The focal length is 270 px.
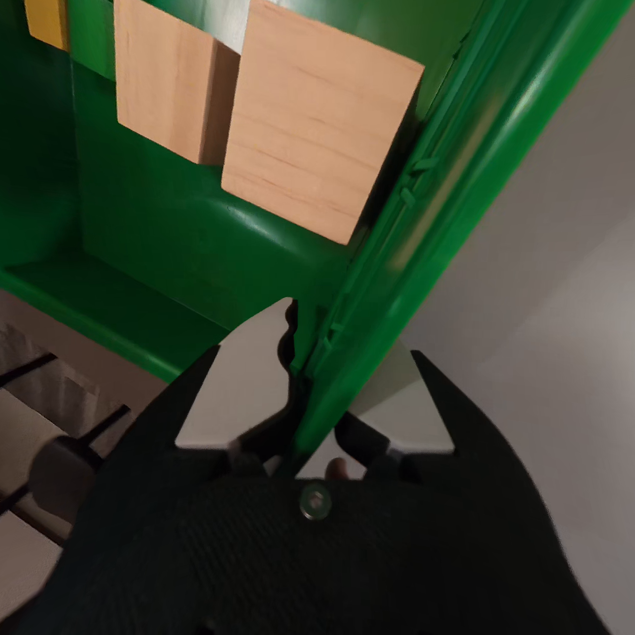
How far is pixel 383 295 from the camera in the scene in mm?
64

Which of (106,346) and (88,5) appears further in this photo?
(106,346)

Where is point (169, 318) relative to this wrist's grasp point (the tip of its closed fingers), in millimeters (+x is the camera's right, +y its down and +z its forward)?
(-99, 8, 34)

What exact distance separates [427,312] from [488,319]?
0.100 feet

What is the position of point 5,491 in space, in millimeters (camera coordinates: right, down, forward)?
(-2997, 1678, 2562)

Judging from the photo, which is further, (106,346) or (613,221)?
(106,346)

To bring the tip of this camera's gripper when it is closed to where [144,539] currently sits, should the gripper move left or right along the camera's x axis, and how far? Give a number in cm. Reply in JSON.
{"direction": "left", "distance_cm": 2.9}

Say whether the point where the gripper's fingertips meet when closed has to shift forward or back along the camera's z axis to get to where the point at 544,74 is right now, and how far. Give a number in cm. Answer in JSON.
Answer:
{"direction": "back", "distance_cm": 10.8}

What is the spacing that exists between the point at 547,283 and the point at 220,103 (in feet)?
0.54

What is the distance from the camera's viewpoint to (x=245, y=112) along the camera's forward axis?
85mm

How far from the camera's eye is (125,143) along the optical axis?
0.15m

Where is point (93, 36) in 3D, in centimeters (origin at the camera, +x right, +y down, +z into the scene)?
(-10.2, -12.8, 12.1)

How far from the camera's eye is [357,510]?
49mm

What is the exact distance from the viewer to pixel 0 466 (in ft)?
8.33

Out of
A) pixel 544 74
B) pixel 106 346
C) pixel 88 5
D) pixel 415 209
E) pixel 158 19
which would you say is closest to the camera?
pixel 544 74

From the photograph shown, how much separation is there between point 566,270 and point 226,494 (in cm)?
15.9

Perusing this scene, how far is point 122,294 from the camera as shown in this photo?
180 millimetres

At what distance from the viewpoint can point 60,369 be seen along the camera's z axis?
1.73 meters

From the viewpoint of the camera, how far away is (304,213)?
3.59 inches

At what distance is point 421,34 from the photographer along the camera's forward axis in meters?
0.10

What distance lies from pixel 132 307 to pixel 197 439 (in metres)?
0.15

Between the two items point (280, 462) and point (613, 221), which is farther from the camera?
point (613, 221)

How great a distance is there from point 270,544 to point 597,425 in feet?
0.63

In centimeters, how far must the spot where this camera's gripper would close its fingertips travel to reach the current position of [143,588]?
11.9

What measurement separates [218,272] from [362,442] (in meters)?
0.14

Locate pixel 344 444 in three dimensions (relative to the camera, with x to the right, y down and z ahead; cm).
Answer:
(0.8, 3.7, 7.7)

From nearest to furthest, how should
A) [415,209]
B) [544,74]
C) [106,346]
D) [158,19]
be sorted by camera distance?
[544,74]
[415,209]
[158,19]
[106,346]
